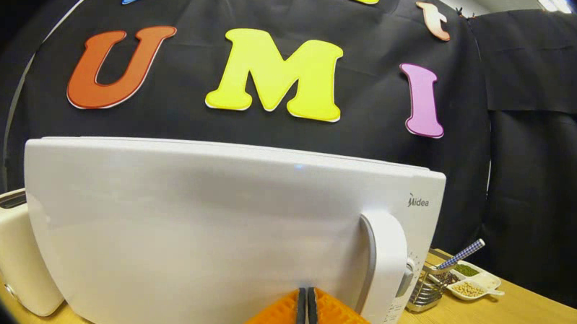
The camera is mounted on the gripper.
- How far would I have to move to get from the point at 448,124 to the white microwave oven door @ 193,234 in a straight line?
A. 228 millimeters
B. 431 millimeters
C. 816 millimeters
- C.
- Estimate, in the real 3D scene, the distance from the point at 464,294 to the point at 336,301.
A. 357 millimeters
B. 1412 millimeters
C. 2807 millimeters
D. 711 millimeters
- A.
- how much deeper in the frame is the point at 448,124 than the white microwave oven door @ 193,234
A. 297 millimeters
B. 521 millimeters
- B.
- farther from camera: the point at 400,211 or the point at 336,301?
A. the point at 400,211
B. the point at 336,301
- A.
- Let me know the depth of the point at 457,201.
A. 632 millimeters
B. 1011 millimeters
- A.
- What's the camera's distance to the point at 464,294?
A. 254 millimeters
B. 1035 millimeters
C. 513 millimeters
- A.
